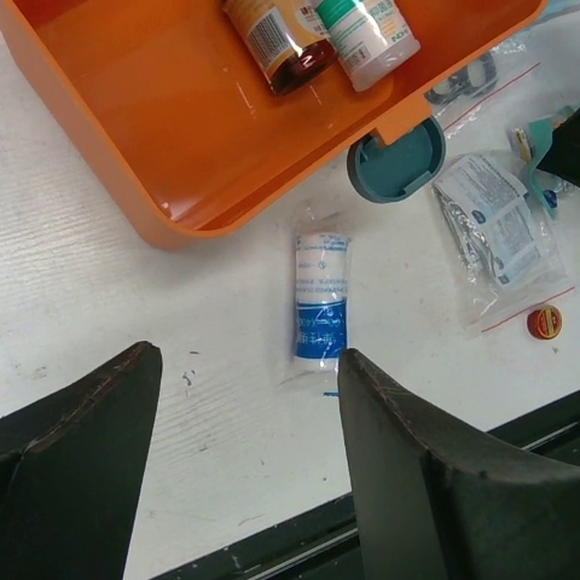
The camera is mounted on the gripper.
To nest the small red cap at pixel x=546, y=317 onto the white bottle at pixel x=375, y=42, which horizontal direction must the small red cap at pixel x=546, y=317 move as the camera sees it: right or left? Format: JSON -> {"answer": "left"}
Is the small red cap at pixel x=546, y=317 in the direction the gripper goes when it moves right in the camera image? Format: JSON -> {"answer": "yes"}
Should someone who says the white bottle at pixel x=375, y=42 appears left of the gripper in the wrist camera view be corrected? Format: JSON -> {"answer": "yes"}
